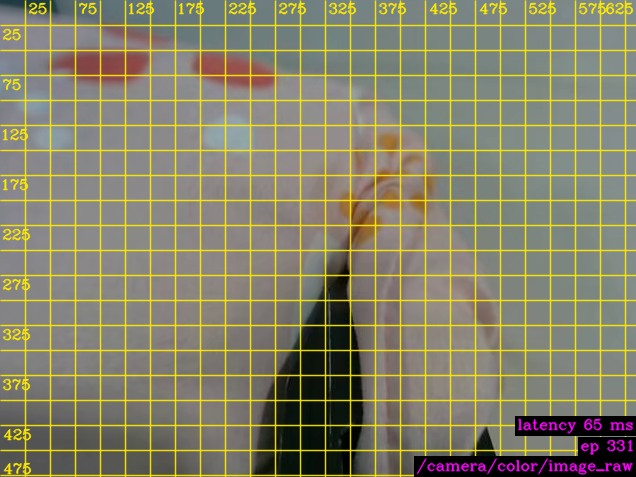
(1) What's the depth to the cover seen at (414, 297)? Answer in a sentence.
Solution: Relative to the camera, the cover seen at (414, 297) sits at a depth of 7.8 cm.
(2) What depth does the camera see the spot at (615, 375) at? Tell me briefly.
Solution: The spot at (615, 375) is at a depth of 28.3 cm.
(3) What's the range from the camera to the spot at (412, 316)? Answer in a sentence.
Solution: From the lens, the spot at (412, 316) is about 7.4 cm away.
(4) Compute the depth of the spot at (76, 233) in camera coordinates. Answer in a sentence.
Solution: The distance between the lens and the spot at (76, 233) is 7.9 cm.
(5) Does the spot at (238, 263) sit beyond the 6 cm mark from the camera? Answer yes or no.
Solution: yes
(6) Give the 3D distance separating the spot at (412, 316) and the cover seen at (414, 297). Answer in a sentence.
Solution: The direct distance between the spot at (412, 316) and the cover seen at (414, 297) works out to 0.4 cm.
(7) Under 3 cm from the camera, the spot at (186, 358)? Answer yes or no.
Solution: no
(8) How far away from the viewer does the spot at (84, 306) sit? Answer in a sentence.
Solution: The image puts the spot at (84, 306) at a depth of 7.2 cm.
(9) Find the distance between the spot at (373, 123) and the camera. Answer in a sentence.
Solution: Relative to the camera, the spot at (373, 123) sits at a depth of 12.6 cm.
